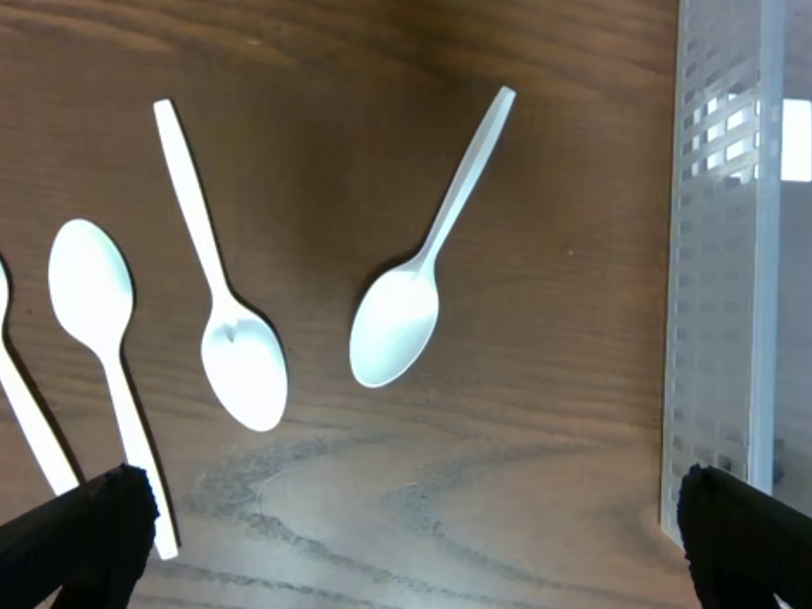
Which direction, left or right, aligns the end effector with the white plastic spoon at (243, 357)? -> Left
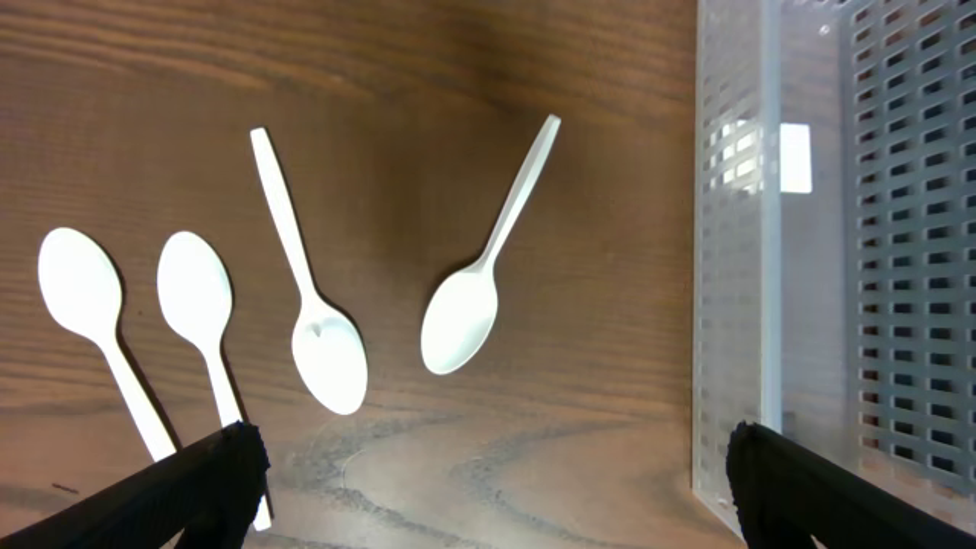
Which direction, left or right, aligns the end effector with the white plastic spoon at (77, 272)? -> Left
